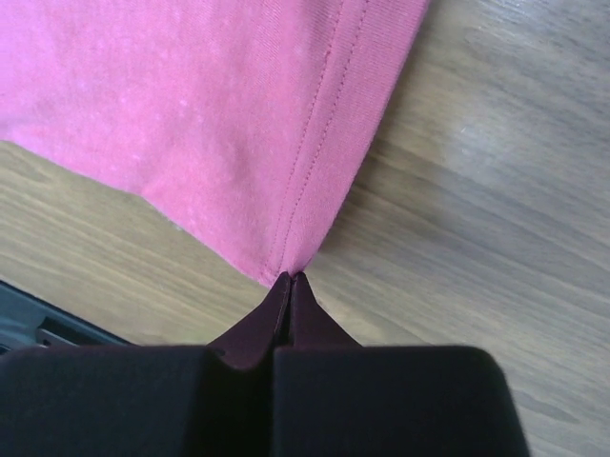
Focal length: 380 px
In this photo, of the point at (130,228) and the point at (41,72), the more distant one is the point at (130,228).
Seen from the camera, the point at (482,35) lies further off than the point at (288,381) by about sixty-nine millimetres.
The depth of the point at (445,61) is one hundred seven millimetres.
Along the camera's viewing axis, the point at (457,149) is one hundred twenty-one millimetres out.
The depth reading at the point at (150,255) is one hundred ninety-three millimetres.
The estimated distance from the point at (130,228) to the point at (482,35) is one hundred sixty-eight millimetres.
